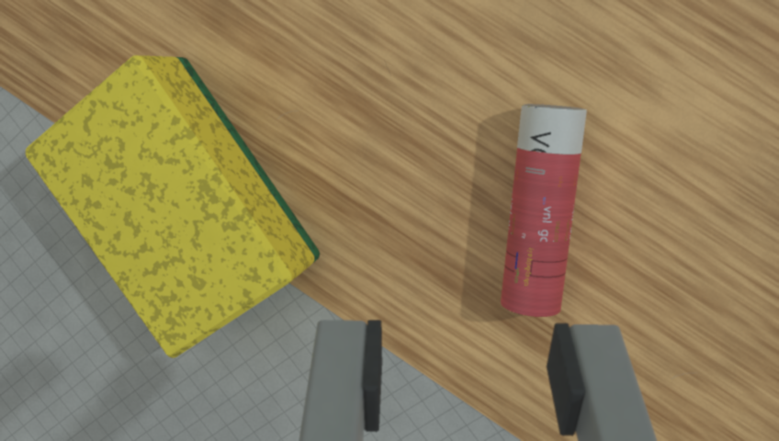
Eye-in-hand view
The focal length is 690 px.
The off-center distance of the sponge from the gripper centerline is 91 millimeters to the left.
The off-center distance of the battery from the gripper centerline is 34 millimeters to the right.
The off-center distance of the spot at pixel (371, 51) from the gripper centerline is 23 millimeters to the left.
The off-center distance of the spot at pixel (312, 19) from the gripper centerline is 45 millimeters to the left.
The off-center distance of the spot at pixel (316, 266) from the gripper centerline is 45 millimeters to the left.
Relative to the camera, the sponge sits at a depth of 238 millimeters.
